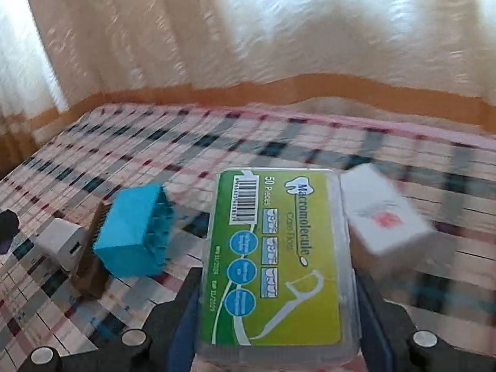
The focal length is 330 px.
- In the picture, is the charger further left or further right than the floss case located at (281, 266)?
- Left.
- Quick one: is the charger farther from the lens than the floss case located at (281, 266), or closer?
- Farther.
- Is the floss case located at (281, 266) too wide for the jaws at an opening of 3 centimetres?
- Yes.
